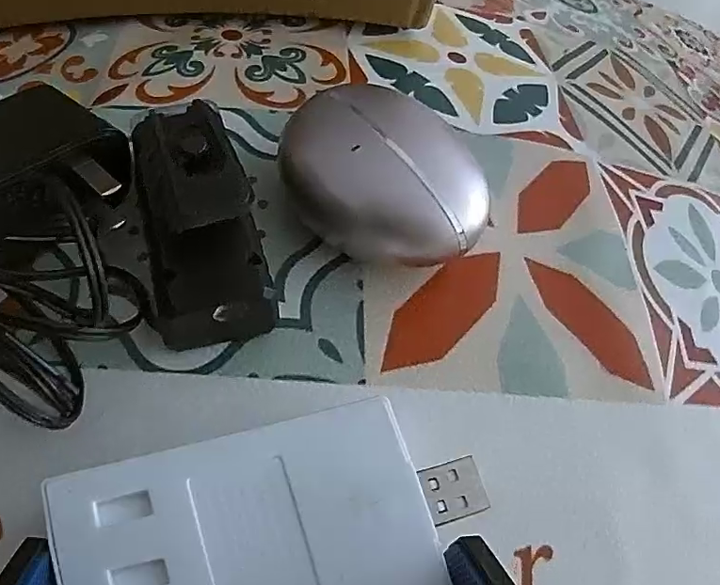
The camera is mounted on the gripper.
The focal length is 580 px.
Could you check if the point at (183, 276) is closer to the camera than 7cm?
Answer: No
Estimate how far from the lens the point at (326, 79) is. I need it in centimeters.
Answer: 20.6
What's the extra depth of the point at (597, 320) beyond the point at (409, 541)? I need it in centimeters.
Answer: 6.1
